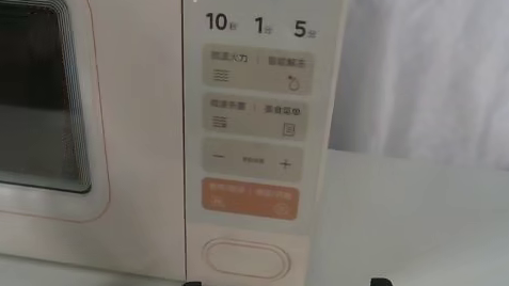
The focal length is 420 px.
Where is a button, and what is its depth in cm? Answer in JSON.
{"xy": [244, 259], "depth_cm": 27.4}
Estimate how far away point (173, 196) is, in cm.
26.0
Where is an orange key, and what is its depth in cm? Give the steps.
Location: (251, 199)
Opposite edges: (202, 193), (298, 204)
Apparent span = √((298 - 202)² + (204 - 193)²) = 97 px
Real span ≈ 5.9 cm
Distance from the camera = focal length · real span / apparent span = 420 · 5.9 / 97 = 25.5 cm
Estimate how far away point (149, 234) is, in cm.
27.6
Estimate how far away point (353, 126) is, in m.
0.603
